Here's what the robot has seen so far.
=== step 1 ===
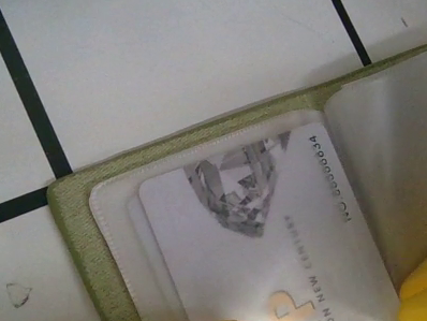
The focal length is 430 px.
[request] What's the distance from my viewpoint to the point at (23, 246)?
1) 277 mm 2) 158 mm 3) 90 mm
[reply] 3
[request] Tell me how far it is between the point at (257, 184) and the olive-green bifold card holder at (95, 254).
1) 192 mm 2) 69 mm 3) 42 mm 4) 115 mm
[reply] 3
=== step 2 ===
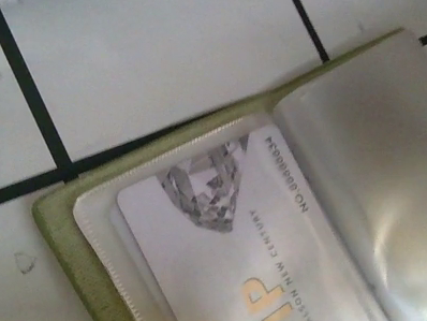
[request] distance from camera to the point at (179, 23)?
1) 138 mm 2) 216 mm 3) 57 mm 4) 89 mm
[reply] 1
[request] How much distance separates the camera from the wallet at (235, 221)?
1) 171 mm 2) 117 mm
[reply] 2
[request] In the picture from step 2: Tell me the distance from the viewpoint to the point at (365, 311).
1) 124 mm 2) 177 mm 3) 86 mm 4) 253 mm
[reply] 1
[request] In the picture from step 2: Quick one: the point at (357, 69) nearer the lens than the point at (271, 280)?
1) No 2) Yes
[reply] 1
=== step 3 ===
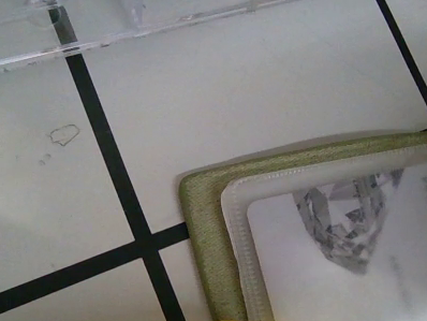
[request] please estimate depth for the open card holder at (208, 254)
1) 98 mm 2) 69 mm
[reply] 1
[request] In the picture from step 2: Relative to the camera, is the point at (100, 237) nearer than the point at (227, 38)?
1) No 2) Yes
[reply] 2
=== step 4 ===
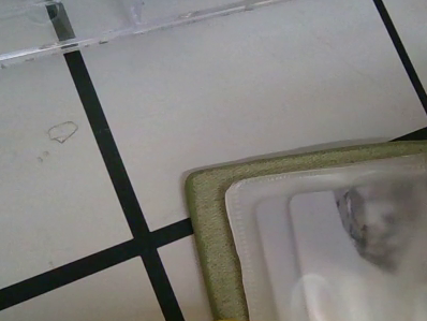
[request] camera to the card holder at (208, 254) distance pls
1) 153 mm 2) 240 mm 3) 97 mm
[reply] 3
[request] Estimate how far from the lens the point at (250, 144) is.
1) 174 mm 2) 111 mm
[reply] 2
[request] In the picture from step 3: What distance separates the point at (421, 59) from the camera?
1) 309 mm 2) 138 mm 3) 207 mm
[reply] 2
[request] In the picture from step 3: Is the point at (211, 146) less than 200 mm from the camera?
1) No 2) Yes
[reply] 2
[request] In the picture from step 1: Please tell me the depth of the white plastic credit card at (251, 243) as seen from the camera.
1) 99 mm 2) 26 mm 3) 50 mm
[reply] 1
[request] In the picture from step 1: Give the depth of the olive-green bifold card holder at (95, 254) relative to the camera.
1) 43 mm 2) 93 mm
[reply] 2
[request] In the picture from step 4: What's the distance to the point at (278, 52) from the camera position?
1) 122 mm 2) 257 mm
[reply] 1
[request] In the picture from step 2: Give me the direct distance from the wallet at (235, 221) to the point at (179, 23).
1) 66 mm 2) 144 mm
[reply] 1
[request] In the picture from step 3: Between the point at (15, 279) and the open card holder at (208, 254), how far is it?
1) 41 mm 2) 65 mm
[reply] 1
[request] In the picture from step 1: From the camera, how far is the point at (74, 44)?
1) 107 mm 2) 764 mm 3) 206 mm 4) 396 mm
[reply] 1
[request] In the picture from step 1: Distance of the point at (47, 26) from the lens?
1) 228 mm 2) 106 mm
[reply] 2
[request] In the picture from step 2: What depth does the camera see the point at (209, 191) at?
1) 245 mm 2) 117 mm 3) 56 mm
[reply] 2
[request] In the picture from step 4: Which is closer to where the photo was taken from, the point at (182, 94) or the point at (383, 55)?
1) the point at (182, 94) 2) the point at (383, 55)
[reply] 1
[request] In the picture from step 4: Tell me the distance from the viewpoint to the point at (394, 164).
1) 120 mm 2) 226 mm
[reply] 1
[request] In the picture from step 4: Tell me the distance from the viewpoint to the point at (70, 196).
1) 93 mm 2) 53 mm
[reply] 1
